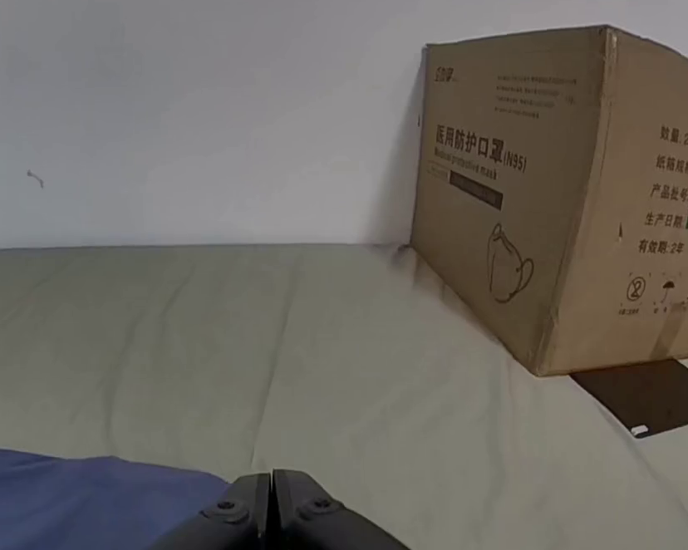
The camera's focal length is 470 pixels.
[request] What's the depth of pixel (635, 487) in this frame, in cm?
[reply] ~45.2 centimeters.
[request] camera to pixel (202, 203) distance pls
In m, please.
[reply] ~1.059 meters.
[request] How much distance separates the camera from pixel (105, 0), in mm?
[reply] ~827 millimeters.
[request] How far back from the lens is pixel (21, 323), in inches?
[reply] ~25.3 inches.
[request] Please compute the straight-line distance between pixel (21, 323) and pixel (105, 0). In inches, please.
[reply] ~28.1 inches.
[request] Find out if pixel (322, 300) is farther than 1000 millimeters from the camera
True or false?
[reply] False.
